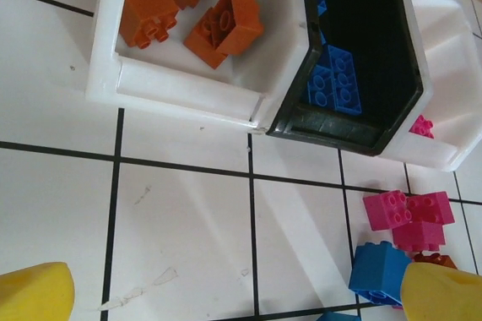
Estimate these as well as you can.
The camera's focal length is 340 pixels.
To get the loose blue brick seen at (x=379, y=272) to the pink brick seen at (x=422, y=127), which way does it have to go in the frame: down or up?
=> up
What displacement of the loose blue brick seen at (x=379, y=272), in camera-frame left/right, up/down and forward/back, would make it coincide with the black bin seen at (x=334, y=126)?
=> 1.4 inches to the left, 4.5 inches up, 0.1 inches forward
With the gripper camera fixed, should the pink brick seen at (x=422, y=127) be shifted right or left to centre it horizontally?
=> left
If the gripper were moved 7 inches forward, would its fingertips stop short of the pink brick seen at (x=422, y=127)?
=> yep
